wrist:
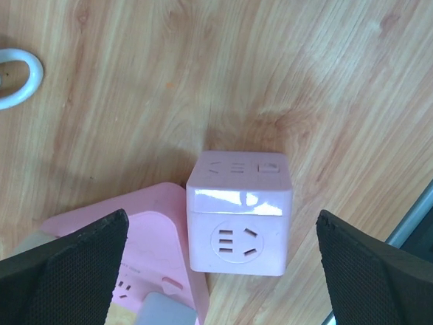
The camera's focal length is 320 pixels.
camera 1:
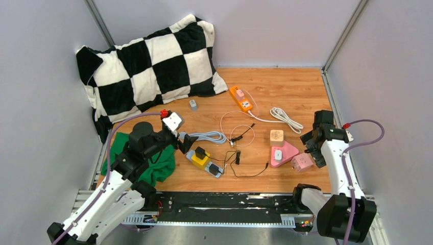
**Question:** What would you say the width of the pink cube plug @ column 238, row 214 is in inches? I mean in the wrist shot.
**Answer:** Somewhere near 2.3 in.

